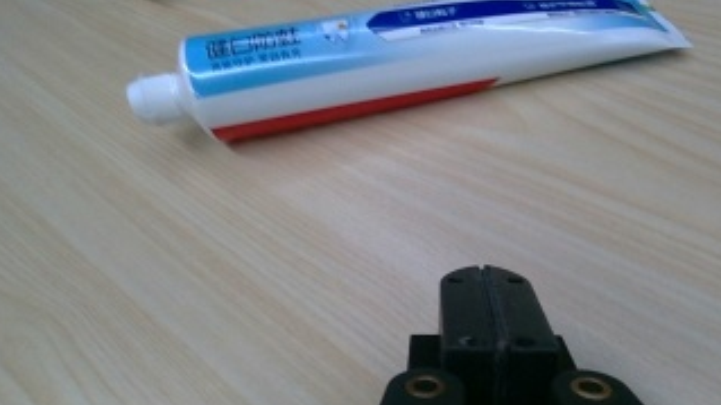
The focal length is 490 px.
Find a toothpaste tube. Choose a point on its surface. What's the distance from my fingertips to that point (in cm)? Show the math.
Where the fingertips would meet: pixel (469, 297), depth ~ 11.2 cm
Toothpaste tube: pixel (405, 55), depth ~ 17.8 cm
Ahead = object depth - fingertip depth = 17.8 - 11.2 = 6.6 cm
Right of the fingertips ~ -1.8 cm
Down from the fingertips ~ -8.4 cm
Distance = sqrt(ahead**2 + right**2 + down**2) = sqrt(6.6**2 + (-1.8)**2 + (-8.4)**2) = 10.8 cm
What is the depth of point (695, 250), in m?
0.150
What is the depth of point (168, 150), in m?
0.199
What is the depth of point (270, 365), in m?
0.146
